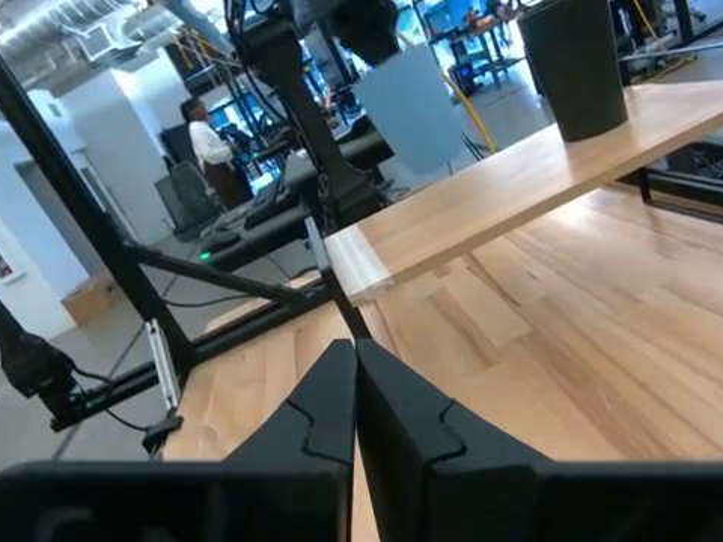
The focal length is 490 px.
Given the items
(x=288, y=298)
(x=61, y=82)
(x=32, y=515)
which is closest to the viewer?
(x=32, y=515)

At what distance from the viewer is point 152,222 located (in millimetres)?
4901

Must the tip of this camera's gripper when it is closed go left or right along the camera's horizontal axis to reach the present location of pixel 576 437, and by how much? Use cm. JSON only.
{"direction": "right", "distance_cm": 16.2}

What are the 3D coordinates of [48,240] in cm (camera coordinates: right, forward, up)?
(-311.8, 454.2, 30.9)

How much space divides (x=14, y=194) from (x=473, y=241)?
5.262 metres

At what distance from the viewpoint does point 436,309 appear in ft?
2.136

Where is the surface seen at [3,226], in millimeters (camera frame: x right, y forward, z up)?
(-3248, 4082, 405)

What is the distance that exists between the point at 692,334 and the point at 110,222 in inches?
28.96

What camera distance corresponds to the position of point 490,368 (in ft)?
1.632

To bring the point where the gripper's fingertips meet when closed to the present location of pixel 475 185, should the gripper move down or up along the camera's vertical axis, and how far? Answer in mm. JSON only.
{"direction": "up", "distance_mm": 111}

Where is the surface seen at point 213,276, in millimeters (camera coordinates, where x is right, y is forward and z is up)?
(-243, 775, -9)

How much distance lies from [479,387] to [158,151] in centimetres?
500.3

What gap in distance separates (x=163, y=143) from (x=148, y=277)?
457.0 centimetres

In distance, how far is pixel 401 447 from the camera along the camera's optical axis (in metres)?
0.070

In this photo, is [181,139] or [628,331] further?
[181,139]

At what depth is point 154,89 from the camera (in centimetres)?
474.8

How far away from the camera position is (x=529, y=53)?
0.493m

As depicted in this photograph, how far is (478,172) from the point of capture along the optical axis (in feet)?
1.915

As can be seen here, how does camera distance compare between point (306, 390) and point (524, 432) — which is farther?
point (524, 432)

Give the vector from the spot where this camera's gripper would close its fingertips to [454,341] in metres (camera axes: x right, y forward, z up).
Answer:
(0.104, 0.458, -0.061)

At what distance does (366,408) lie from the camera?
0.087 metres

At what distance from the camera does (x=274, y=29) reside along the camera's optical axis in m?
0.667

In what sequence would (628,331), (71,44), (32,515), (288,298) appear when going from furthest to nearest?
(71,44)
(288,298)
(628,331)
(32,515)

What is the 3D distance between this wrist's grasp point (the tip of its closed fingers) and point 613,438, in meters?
0.334

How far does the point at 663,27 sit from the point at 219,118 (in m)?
3.603

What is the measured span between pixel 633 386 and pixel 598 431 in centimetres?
5.4

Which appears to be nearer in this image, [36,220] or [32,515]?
[32,515]
